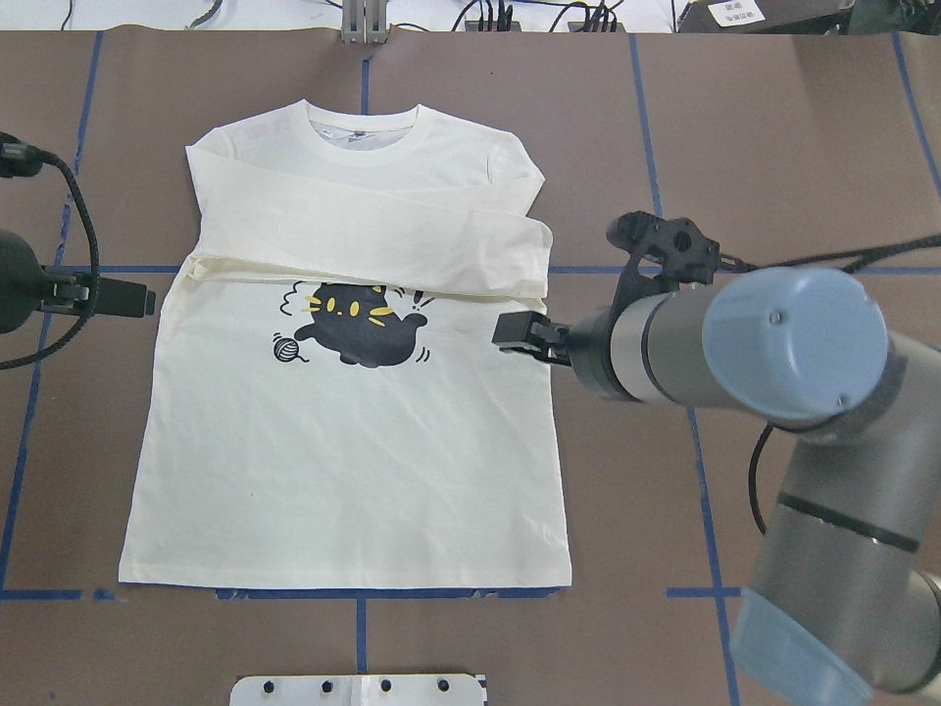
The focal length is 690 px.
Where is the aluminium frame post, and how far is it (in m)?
(364, 22), 0.992 m
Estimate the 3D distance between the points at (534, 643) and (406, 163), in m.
0.630
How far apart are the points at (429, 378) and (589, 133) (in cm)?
44.0
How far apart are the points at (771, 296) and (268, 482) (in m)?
0.586
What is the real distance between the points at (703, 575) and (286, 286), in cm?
59.8
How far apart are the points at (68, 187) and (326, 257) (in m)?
0.373
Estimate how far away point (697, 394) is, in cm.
41.4
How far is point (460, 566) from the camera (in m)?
0.765
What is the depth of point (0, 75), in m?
1.011
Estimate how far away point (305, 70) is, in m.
1.020
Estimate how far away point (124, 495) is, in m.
0.790
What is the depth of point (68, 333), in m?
0.861
